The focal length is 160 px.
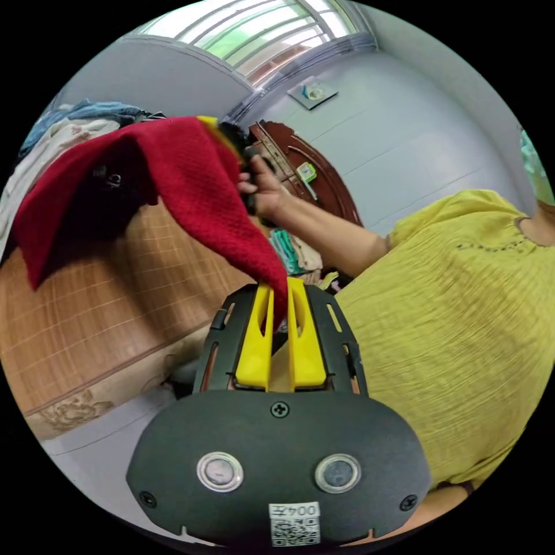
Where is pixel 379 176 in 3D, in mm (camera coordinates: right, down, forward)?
(1136, -1217, 1413)

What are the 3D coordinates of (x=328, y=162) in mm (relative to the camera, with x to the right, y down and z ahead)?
(580, -1449, 1595)

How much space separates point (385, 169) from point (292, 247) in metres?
1.525

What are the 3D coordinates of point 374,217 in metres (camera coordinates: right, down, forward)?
(1.081, -0.754, 1.597)

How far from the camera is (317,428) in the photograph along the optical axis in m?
0.041

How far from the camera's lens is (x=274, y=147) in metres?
1.675

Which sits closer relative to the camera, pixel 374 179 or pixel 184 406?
pixel 184 406

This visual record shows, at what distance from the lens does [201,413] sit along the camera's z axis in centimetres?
4.3

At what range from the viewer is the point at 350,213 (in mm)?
1636

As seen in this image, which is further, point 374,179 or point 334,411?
point 374,179

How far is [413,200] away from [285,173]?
58.70 inches

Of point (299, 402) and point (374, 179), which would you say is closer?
point (299, 402)

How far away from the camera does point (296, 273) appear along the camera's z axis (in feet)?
4.000

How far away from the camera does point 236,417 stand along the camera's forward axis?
4.4 centimetres

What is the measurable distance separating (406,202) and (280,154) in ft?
5.228

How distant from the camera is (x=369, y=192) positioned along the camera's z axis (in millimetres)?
1532

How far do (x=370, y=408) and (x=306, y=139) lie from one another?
2.601 m

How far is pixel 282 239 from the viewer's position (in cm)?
118.8

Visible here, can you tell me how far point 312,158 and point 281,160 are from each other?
0.382 meters

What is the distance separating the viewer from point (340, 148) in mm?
1513
